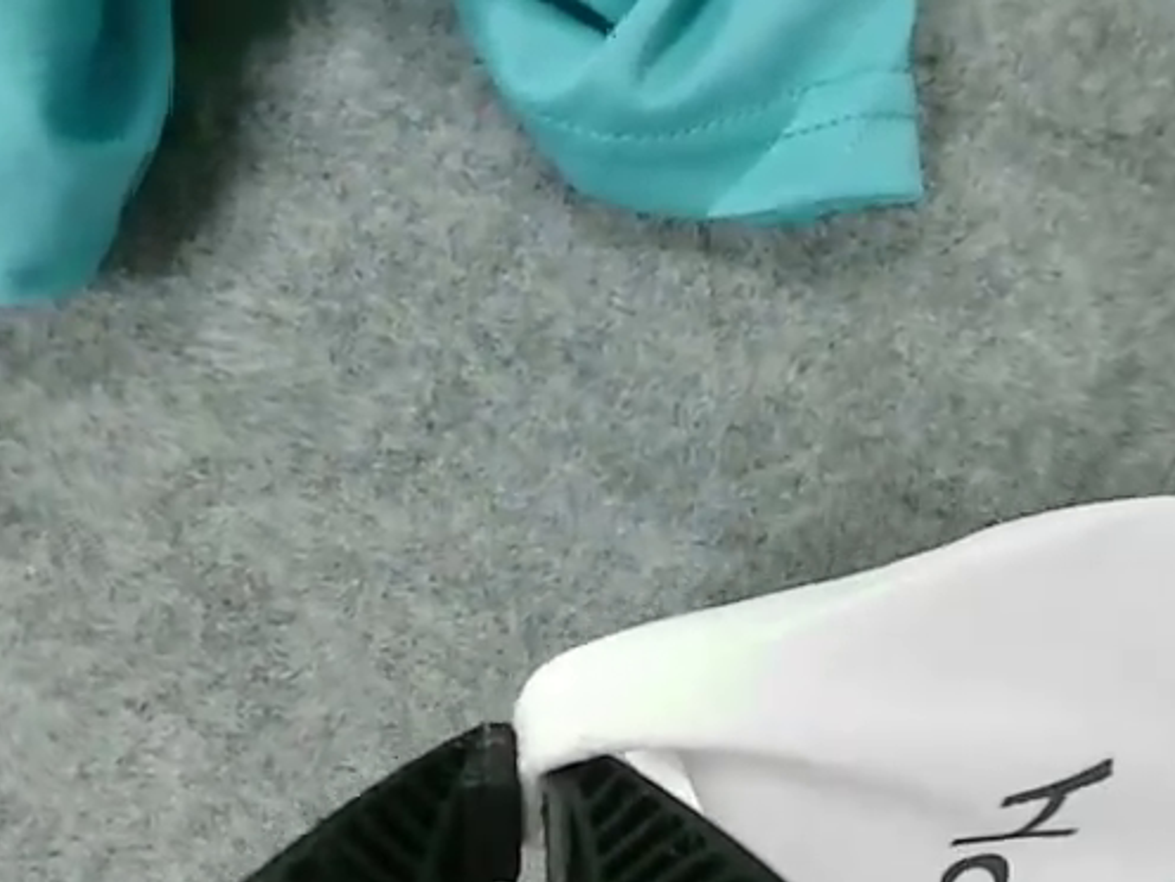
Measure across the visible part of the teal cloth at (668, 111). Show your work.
True span ~ 5.8 cm
Edges: (512, 111), (915, 111)
Apparent span = 915 - 512 = 403 px
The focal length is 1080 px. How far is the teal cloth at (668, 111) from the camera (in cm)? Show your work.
Depth = focal length * true span / apparent span = 1080 * 5.8 / 403 = 15.5 cm
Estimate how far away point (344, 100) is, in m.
0.177
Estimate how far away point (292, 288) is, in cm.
18.4
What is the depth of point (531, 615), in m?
0.188
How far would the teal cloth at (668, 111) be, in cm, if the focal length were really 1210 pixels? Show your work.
Depth = focal length * true span / apparent span = 1210 * 5.8 / 403 = 17.4 cm
